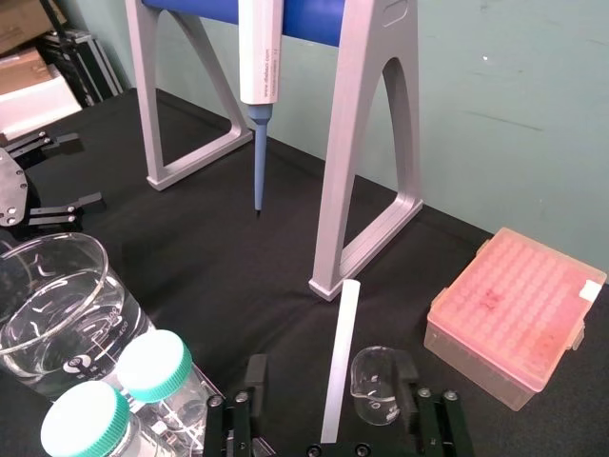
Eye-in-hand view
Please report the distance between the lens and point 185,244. Approximately 41.7cm
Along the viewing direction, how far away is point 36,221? Approximately 31.1cm
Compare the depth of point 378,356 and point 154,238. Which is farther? Point 154,238
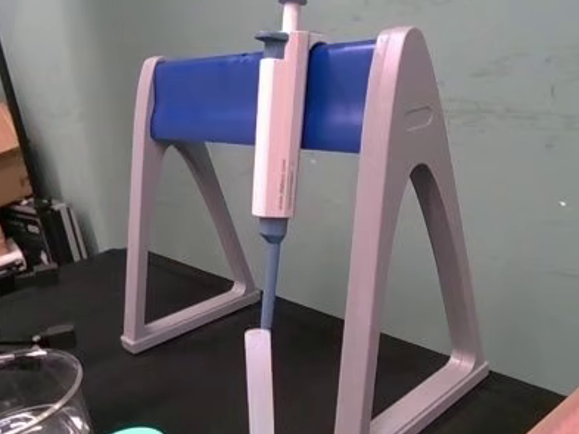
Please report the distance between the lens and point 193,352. Approximately 55.6cm
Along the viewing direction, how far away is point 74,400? Approximately 29.1cm
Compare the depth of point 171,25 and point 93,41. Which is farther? Point 93,41
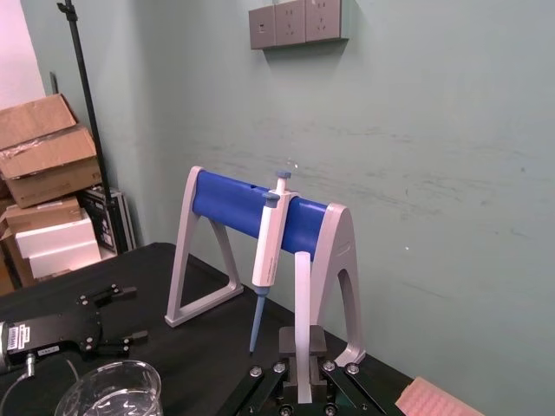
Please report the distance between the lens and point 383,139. Approximately 71.1cm
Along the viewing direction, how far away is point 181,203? Approximately 135.0cm
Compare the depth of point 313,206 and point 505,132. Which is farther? Point 505,132
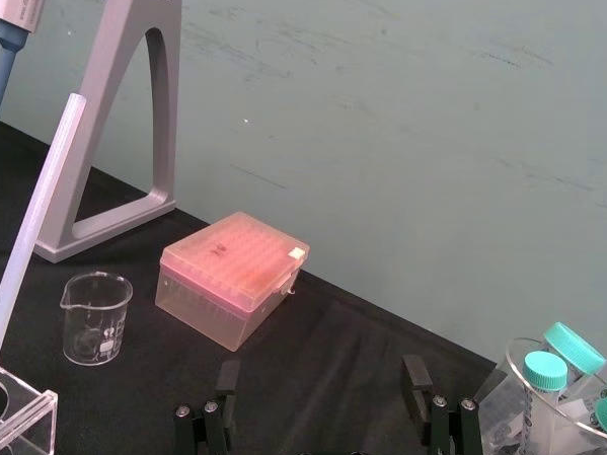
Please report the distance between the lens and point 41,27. Approximately 75.6cm
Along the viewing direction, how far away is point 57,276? Approximately 31.2cm
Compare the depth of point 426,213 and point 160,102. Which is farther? Point 426,213
